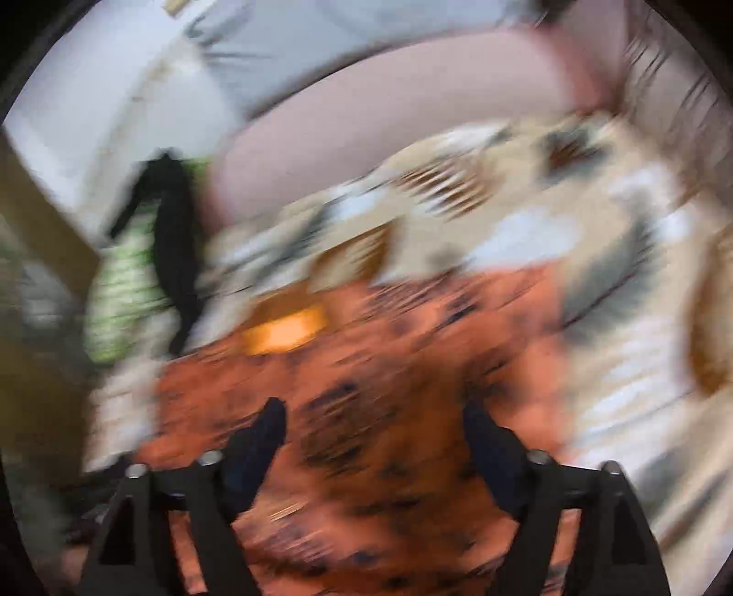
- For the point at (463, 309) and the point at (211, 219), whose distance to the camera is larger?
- The point at (211, 219).
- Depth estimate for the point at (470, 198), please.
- Roughly 252 millimetres.
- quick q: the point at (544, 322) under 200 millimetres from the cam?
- Yes.
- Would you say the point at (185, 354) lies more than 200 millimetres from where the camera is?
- Yes.
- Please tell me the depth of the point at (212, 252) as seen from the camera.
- Roughly 416 millimetres.
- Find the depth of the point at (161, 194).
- Roughly 383 millimetres.
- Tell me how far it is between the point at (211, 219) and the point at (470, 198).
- Roughly 440 millimetres.
